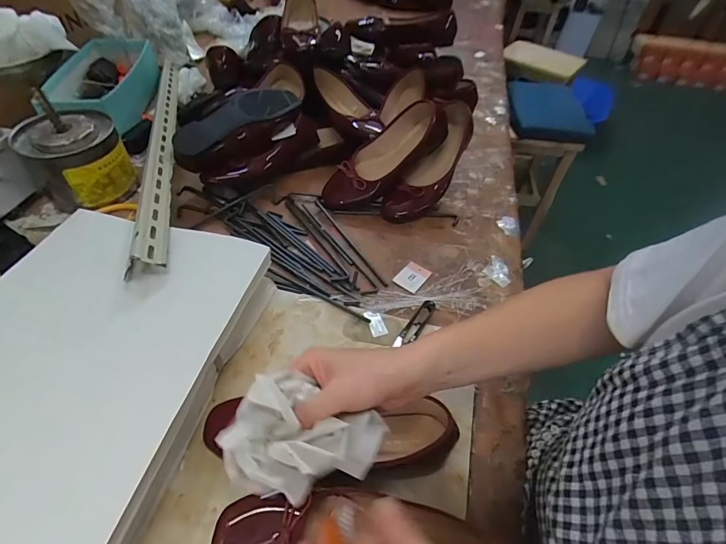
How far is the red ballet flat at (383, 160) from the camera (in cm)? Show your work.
Edge pixels: (327, 207), (443, 107)
Physical span ≈ 26.0 cm
Span in pixels = sqrt((443 - 327)^2 + (207 - 107)^2) = 153 px
Focal length ≈ 390 px
Depth = focal length * physical span / span in pixels = 390 * 26.0 / 153 = 66.3 cm
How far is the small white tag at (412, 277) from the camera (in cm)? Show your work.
Edge pixels: (421, 266), (402, 288)
Physical span ≈ 4.3 cm
Span in pixels = sqrt((421 - 402)^2 + (288 - 266)^2) = 29 px
Depth = focal length * physical span / span in pixels = 390 * 4.3 / 29 = 57.8 cm
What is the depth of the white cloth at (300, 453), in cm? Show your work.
Edge pixels: (236, 409), (366, 475)
Physical span ≈ 10.5 cm
Span in pixels = sqrt((366 - 236)^2 + (475 - 409)^2) = 146 px
Depth = focal length * physical span / span in pixels = 390 * 10.5 / 146 = 28.0 cm
